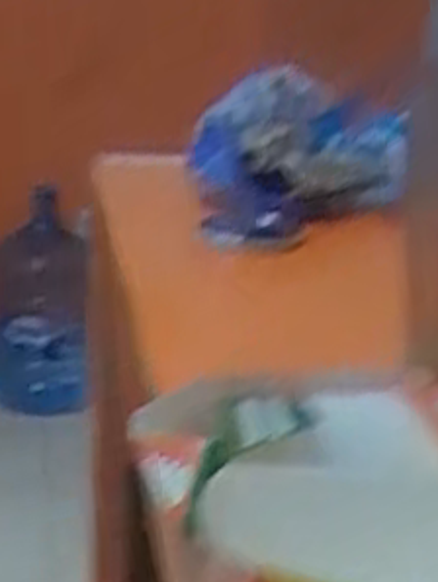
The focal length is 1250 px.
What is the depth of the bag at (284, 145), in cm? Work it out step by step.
Opposite edges: (187, 156), (408, 156)
Real size ≈ 15.8 cm
Size in the image = 408 - 187 = 221 px
Depth = focal length · real size / size in the image = 1250 · 15.8 / 221 = 89.4 cm
